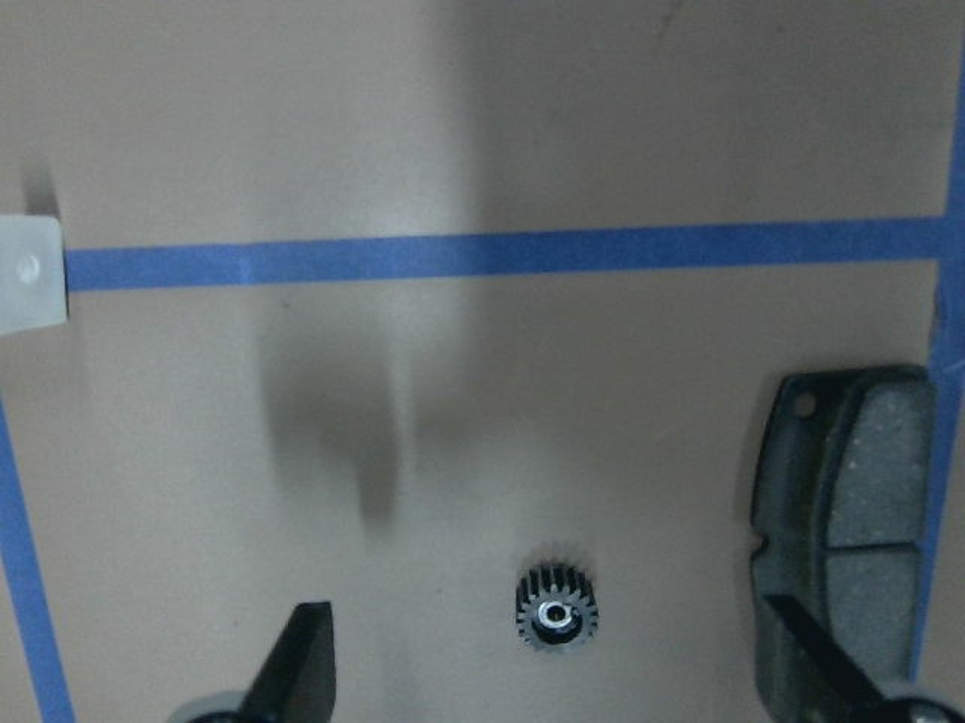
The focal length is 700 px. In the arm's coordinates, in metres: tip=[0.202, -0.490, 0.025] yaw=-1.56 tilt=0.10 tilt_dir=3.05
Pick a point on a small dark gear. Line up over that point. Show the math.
Small dark gear: at (558, 613)
Going straight down, the gripper lands at: (534, 556)
Gap right in the picture ≈ 0.007 m
Gap up in the picture ≈ -0.016 m
Picture right, in the arm's axes = (cos(yaw), sin(yaw)) = (cos(-1.56), sin(-1.56)) = (0.011, -1.000)
Picture up, in the arm's axes = (-sin(yaw), cos(yaw)) = (1.000, 0.011)
Move = gap right × picture right + gap up × picture up = 0.007 × (0.011, -1.000) + (-0.016) × (1.000, 0.011) = (-0.016, -0.007) m
Target = tip + move = (0.202, -0.490) + (-0.016, -0.007) = (0.186, -0.497) m
Distance to move = √((-0.016)² + (-0.007)²) = 0.017 m
Lined up already (within 0.02 m)? 0.017 < 0.02, so yes
